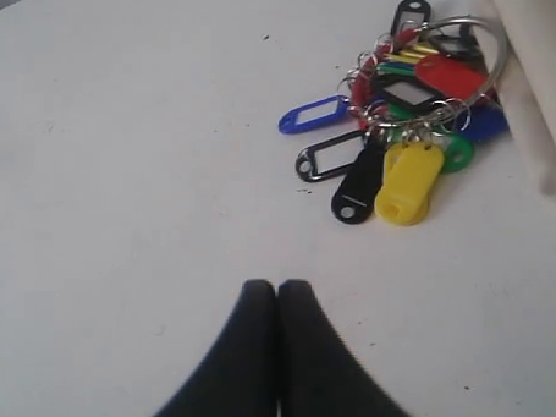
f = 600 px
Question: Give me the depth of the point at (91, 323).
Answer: About 12.5 inches.

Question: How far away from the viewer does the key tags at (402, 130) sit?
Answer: About 11.9 inches.

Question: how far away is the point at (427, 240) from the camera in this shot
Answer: About 10.7 inches.

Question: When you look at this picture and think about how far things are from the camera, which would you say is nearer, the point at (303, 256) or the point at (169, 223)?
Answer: The point at (303, 256).

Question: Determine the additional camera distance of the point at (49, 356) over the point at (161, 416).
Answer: About 9.4 inches.

